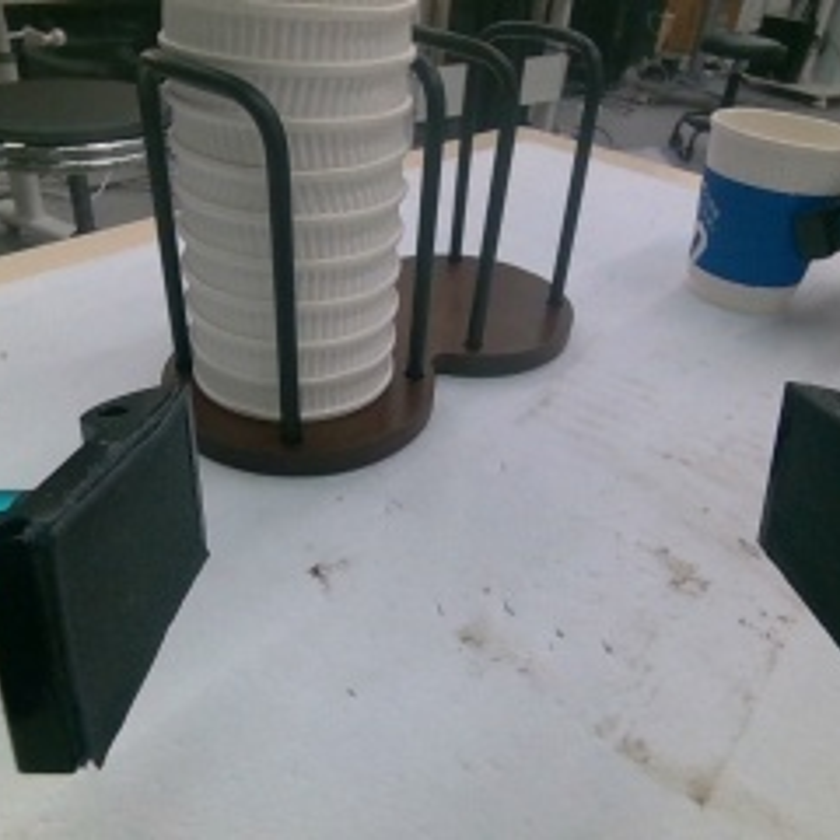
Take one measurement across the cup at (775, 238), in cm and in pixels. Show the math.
Actual size ~ 11.0 cm
Edges: (763, 314), (795, 117)
Size in the image = sqrt((795 - 763)**2 + (314 - 117)**2) = 200 px
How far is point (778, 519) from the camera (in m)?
0.104
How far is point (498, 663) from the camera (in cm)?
21.1
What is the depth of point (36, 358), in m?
0.319
